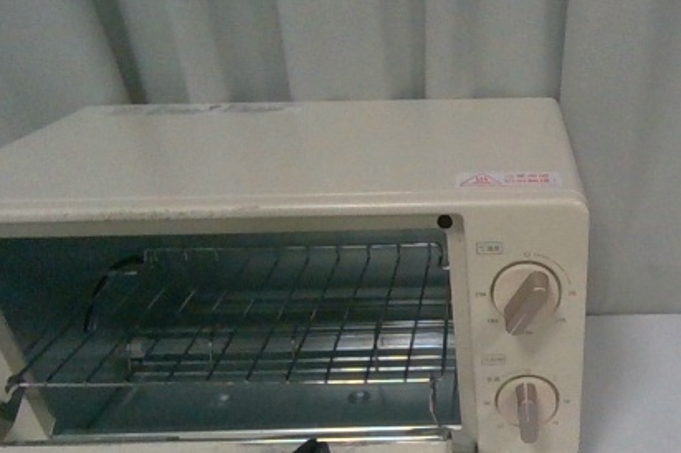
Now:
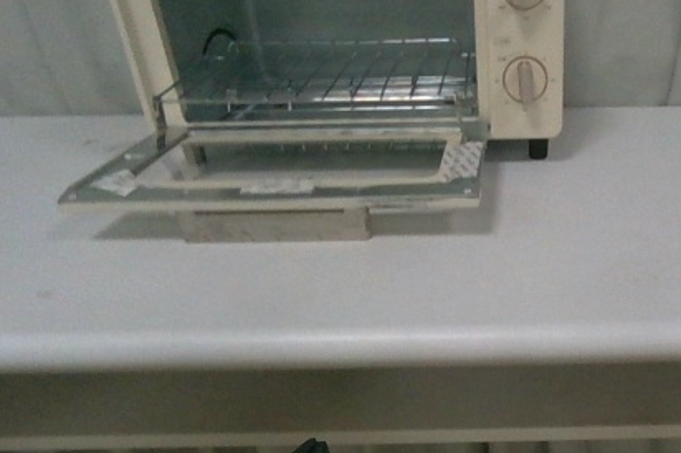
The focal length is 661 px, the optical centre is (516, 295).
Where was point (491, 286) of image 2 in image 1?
hidden
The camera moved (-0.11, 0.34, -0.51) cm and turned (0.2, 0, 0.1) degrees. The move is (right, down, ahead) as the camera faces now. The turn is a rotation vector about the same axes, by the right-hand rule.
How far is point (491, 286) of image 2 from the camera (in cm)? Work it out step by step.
Match in image 1: hidden, so can't triangulate
Depth ≈ 44.3 cm
